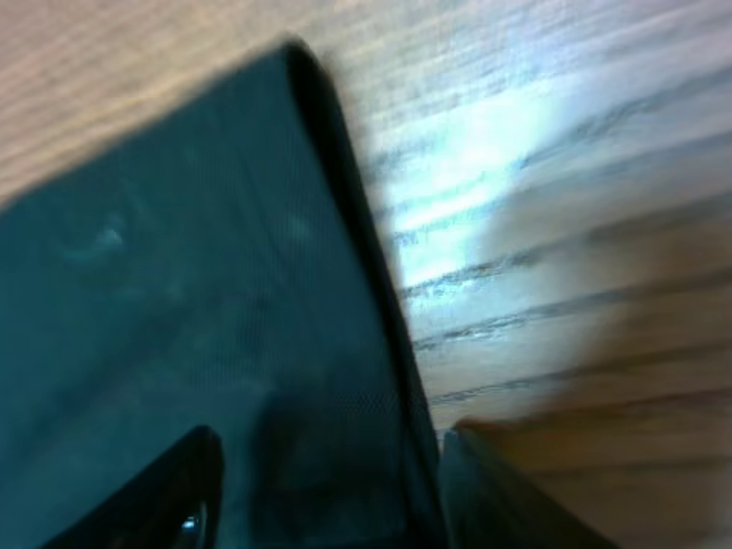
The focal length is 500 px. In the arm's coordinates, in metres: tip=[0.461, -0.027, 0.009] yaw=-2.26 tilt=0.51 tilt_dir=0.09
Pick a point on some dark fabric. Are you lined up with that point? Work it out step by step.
Dark fabric: pixel (162, 302)
Where the gripper would land: (350, 429)
Offset right in the picture ~ -0.050 m
Offset up in the picture ~ 0.025 m
Picture right, in the arm's axes = (cos(yaw), sin(yaw)) = (cos(-2.26), sin(-2.26)) = (-0.636, -0.772)
Picture up, in the arm's axes = (-sin(yaw), cos(yaw)) = (0.772, -0.636)
Move = offset right * picture right + offset up * picture up = -0.050 * (-0.636, -0.772) + 0.025 * (0.772, -0.636) = (0.051, 0.023) m
Target = tip + move = (0.461, -0.027) + (0.051, 0.023) = (0.512, -0.004) m
Length of the move = sqrt(0.051**2 + 0.023**2) = 0.056 m
Lined up (within 0.02 m)? 0.056 >= 0.02, so no
